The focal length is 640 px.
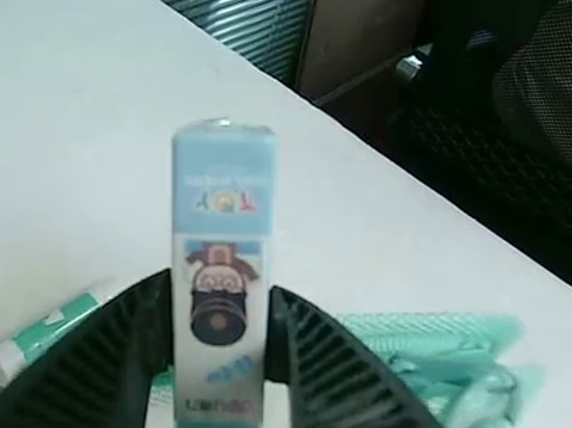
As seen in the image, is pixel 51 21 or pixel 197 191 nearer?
pixel 197 191

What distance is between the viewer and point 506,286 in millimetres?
460

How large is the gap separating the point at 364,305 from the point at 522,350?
103 mm

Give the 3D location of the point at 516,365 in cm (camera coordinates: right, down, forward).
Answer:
(14.1, 9.4, 41.9)

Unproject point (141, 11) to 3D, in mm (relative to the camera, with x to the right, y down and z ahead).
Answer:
(-134, -189, 578)

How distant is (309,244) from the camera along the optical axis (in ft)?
1.442

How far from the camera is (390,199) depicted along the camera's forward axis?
0.487 meters

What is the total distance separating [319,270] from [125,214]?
134 mm

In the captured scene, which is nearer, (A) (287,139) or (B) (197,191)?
(B) (197,191)

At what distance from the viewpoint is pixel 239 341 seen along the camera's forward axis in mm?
126

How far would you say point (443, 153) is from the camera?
0.941 metres

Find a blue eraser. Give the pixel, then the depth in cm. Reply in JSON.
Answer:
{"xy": [224, 198], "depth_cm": 12.0}

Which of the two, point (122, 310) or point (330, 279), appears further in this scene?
point (330, 279)

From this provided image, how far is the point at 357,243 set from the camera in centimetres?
45.2

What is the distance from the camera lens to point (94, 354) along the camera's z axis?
0.109 metres

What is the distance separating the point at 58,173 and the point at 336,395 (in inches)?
14.38

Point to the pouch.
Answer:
[437,352]

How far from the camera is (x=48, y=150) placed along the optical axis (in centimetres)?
43.4

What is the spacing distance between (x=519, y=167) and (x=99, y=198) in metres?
0.637
